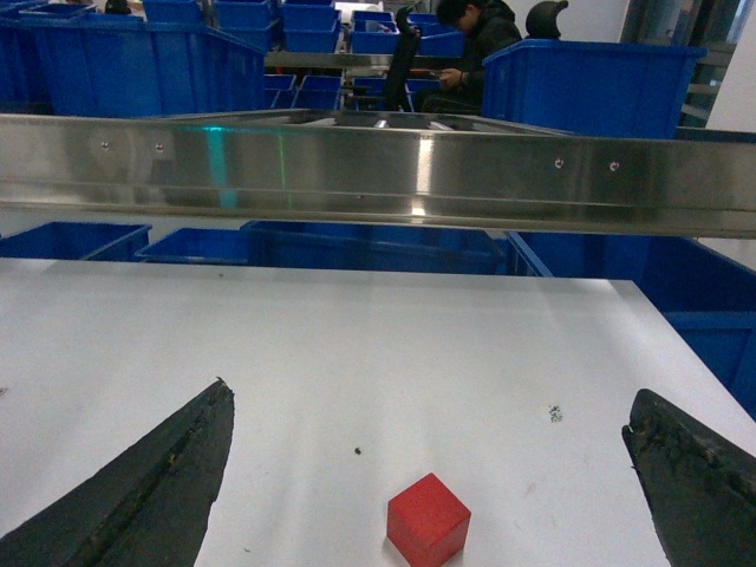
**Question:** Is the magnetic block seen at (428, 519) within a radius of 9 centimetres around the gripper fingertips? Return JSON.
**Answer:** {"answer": false}

